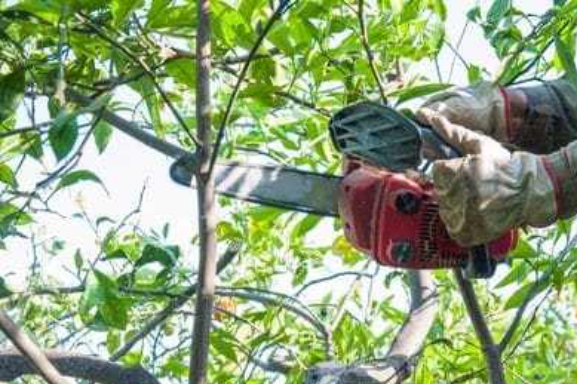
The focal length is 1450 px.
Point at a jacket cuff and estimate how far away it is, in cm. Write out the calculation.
Pixel: (564, 186)
Edge pixels: (552, 153), (576, 214)
Size in pixels = √((576 - 552)² + (214 - 153)²) = 66 px
Real size ≈ 8.8 cm
Depth = focal length × real size / size in pixels = 1450 × 8.8 / 66 = 193.3 cm
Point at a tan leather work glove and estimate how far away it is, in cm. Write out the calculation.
Pixel: (490, 187)
Edge pixels: (438, 160), (555, 218)
Size in pixels = √((555 - 438)² + (218 - 160)²) = 131 px
Real size ≈ 17.5 cm
Depth = focal length × real size / size in pixels = 1450 × 17.5 / 131 = 193.7 cm
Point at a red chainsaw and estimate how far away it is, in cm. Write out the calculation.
Pixel: (370, 192)
Edge pixels: (177, 162), (515, 236)
Size in pixels = √((515 - 177)² + (236 - 162)²) = 346 px
Real size ≈ 51.3 cm
Depth = focal length × real size / size in pixels = 1450 × 51.3 / 346 = 215.0 cm
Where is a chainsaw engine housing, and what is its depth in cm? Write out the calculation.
Pixel: (402, 221)
Edge pixels: (338, 192), (502, 258)
Size in pixels = √((502 - 338)² + (258 - 192)²) = 177 px
Real size ≈ 26.1 cm
Depth = focal length × real size / size in pixels = 1450 × 26.1 / 177 = 213.8 cm
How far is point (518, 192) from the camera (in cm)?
193.7
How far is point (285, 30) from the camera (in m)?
2.236
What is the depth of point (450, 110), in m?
2.197
